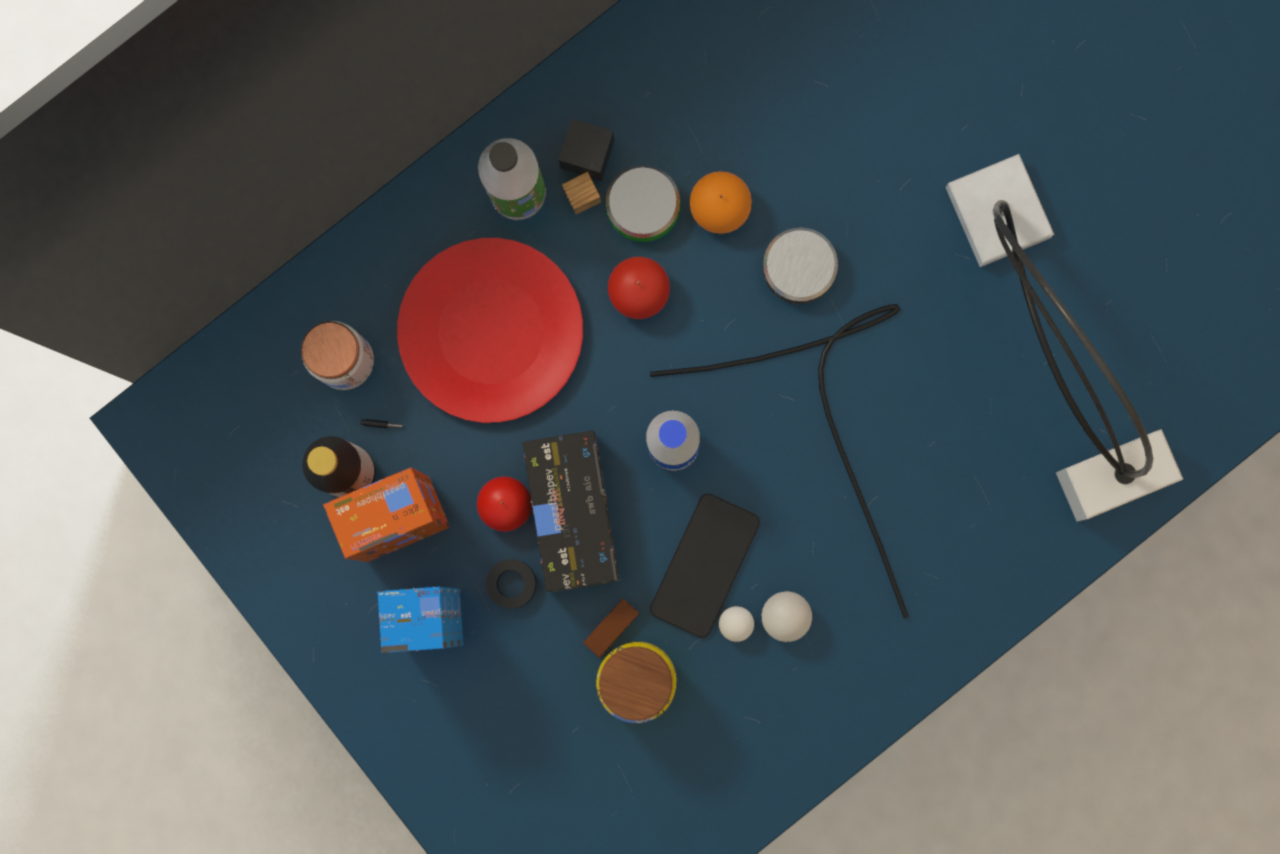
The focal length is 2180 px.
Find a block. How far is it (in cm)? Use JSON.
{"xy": [611, 627], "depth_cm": 247.7}
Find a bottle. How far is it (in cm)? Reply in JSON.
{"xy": [512, 178], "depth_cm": 237.0}
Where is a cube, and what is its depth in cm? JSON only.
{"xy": [581, 193], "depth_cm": 250.5}
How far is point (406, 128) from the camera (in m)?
2.936
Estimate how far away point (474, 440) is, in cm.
251.7
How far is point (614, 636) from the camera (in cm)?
247.6
